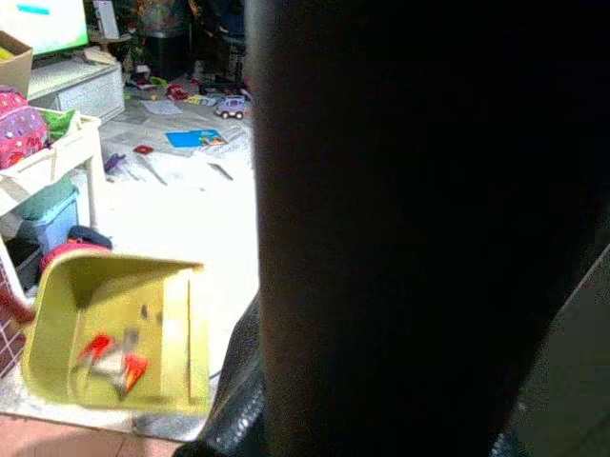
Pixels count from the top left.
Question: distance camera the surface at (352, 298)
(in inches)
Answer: 2.4 inches

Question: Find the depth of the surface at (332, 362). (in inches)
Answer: 2.6 inches

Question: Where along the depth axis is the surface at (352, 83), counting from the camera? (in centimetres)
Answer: 5.2 centimetres

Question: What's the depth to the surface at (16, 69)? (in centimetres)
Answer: 81.0 centimetres

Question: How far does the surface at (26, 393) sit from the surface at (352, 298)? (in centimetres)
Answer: 94.0 centimetres

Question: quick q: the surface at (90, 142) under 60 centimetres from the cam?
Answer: No

